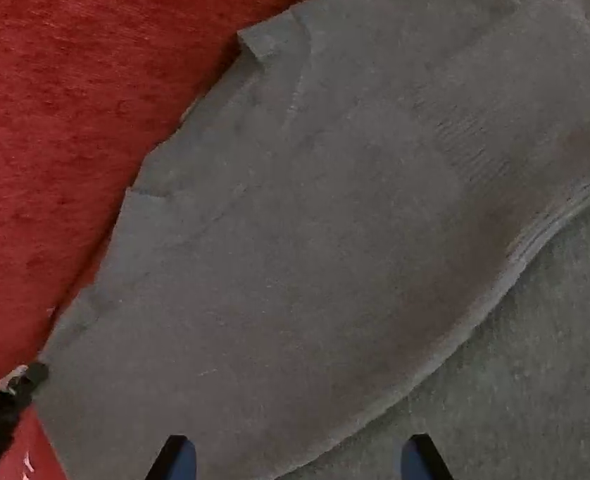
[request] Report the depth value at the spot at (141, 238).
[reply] Estimated at 24.6 cm.
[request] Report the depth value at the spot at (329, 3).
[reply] Estimated at 18.3 cm.
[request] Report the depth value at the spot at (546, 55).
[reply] Estimated at 11.8 cm.
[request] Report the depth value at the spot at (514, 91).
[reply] Estimated at 12.7 cm.
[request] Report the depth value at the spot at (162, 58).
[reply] Estimated at 20.5 cm.
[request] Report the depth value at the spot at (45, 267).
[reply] Estimated at 29.2 cm.
